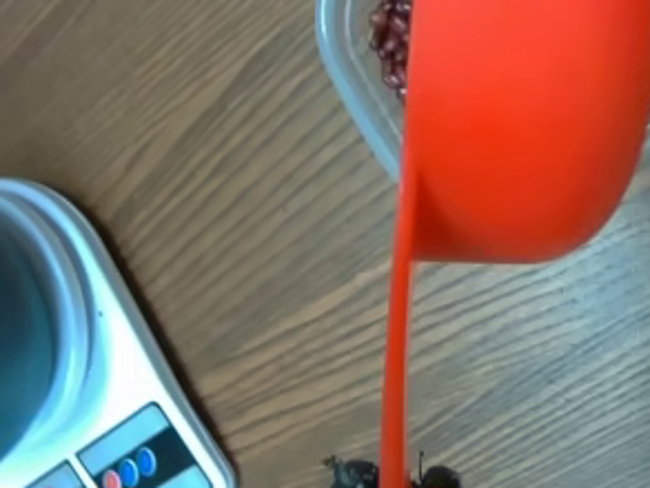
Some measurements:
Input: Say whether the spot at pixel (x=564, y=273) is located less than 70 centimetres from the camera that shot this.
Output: yes
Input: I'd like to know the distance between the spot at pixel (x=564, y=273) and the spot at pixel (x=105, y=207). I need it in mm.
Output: Roughly 249 millimetres in a straight line.
